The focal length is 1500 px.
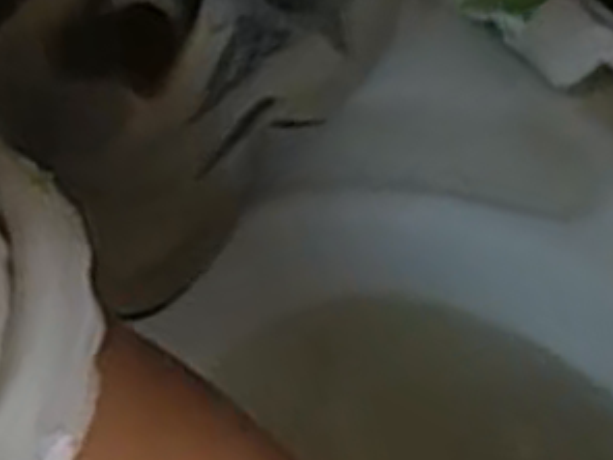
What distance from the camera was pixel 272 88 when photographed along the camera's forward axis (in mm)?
610

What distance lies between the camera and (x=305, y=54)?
0.62 m

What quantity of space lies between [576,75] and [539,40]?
0.02m

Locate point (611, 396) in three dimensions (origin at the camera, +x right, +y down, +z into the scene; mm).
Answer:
(131, 71, 643)

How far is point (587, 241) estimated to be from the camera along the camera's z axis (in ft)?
2.10

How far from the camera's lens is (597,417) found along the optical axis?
0.64 meters

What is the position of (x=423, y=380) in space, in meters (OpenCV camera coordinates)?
(0.052, 0.066, 0.662)

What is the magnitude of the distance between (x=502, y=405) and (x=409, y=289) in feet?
0.21

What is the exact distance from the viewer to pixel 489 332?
655 mm

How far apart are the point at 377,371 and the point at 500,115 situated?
0.407 ft

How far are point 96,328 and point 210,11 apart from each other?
1.006 feet

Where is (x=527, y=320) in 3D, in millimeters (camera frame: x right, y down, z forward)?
(95, 39, 649)

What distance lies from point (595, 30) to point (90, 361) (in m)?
0.44

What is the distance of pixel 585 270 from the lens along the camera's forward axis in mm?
642

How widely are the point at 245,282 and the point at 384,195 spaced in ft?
0.24

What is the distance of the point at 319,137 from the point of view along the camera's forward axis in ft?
2.11

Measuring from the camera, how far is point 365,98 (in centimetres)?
64.9

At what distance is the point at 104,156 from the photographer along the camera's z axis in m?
0.55
